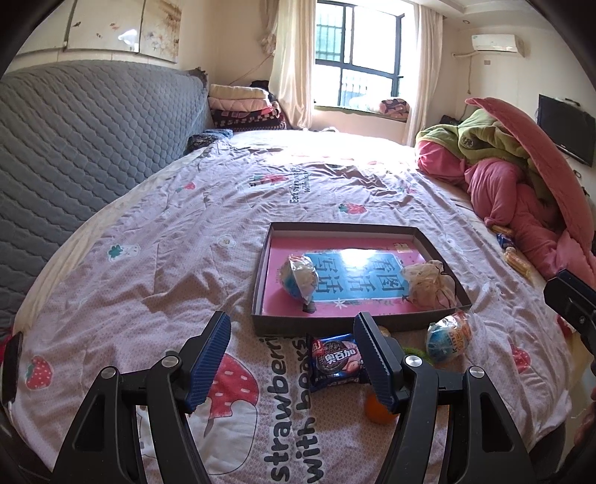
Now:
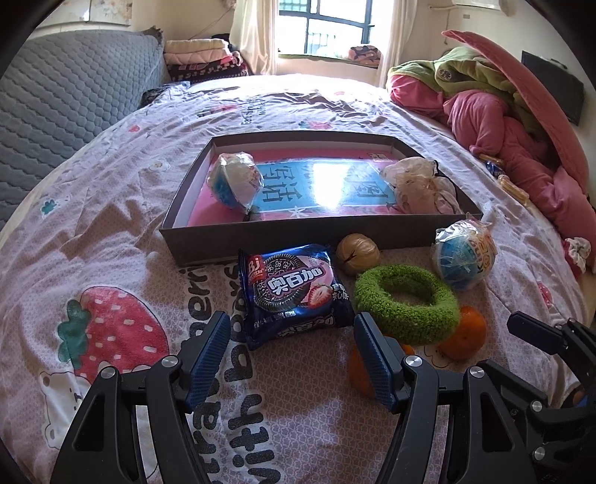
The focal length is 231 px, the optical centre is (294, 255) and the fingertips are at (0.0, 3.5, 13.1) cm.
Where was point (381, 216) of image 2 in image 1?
[395, 314]
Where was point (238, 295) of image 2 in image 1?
[304, 361]
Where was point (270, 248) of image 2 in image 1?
[325, 334]
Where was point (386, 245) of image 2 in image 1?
[398, 329]
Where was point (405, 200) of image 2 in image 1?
[414, 296]
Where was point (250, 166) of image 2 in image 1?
[312, 272]
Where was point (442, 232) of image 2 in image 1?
[433, 325]
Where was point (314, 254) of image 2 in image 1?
[352, 340]
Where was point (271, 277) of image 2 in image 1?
[327, 353]
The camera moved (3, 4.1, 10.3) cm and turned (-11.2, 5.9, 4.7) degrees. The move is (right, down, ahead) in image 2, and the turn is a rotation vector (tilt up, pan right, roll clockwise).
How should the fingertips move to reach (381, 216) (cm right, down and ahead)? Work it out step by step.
Match in image 1: (395, 314)
Lens distortion: too large to triangulate
Depth by eye: about 16.4 cm
Right of the camera: about 6.6 cm
Down from the camera: about -2.9 cm
From the fingertips = (right, down, depth) - fingertips = (6.6, -2.9, 16.4) - (0.0, 3.5, 13.1) = (6.6, -6.4, 3.3) cm
Between the fingers? no
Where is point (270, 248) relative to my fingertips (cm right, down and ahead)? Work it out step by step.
Match in image 1: (325, 334)
Lens distortion: too large to triangulate
Depth by eye: about 17.1 cm
Right of the camera = (x - centre x) * depth / focal length = (270 - 294) * 17.1 / 231 = -1.8 cm
Down from the camera = (y - centre y) * depth / focal length = (248 - 255) * 17.1 / 231 = -0.5 cm
From the fingertips = (right, down, depth) - fingertips = (-1.8, -0.5, 17.1) - (0.0, 3.5, 13.1) = (-1.8, -4.0, 4.0) cm
Between the fingers? no
